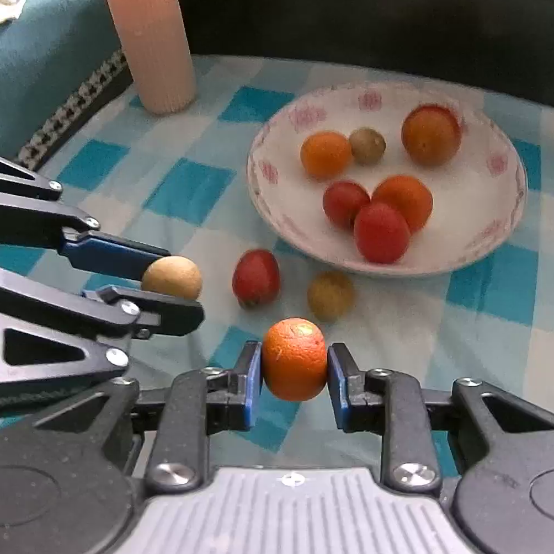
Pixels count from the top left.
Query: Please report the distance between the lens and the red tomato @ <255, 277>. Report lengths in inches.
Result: Roughly 8.6 inches from the viewpoint.
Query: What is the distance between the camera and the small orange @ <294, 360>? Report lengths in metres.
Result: About 0.132 metres.
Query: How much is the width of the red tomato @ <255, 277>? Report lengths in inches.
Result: About 1.1 inches.
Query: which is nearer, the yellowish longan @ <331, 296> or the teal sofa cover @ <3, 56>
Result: That's the yellowish longan.
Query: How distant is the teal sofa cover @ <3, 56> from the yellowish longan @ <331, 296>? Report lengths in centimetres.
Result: I get 33.0 centimetres.
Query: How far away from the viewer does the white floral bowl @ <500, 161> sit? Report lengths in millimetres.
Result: Depth: 249 millimetres.
